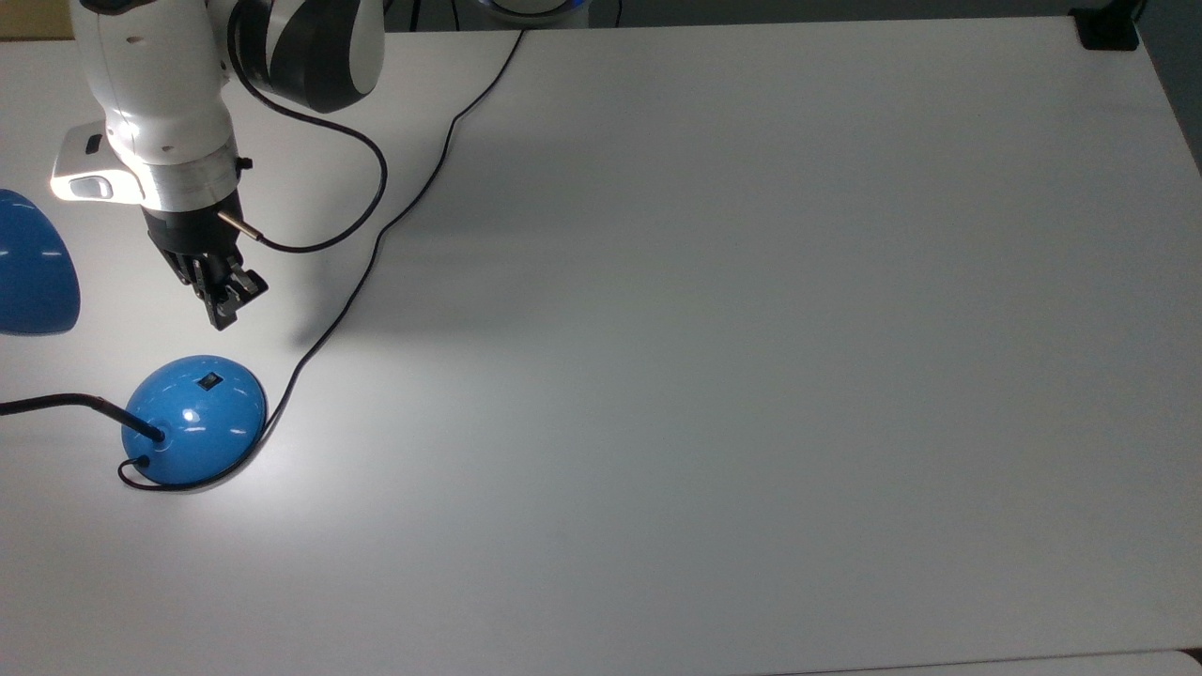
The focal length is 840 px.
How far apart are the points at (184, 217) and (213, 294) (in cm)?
11.1
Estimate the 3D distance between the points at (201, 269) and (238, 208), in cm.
6.8
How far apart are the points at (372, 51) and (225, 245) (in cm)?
20.9
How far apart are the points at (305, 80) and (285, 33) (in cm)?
3.4
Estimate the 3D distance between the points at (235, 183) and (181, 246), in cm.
7.1
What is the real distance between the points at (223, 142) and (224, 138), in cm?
0.5
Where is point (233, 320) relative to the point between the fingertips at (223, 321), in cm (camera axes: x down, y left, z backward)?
-0.1, -1.4, 1.0
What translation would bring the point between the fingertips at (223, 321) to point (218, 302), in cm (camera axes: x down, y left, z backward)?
-1.6, -1.5, 4.4
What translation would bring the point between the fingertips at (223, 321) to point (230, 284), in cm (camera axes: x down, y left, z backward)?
-3.3, -2.7, 4.6
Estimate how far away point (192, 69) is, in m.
0.568
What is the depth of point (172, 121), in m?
0.584
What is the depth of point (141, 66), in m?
0.545
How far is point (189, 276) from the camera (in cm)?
74.6
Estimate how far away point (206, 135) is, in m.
0.613
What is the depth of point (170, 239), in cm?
67.5
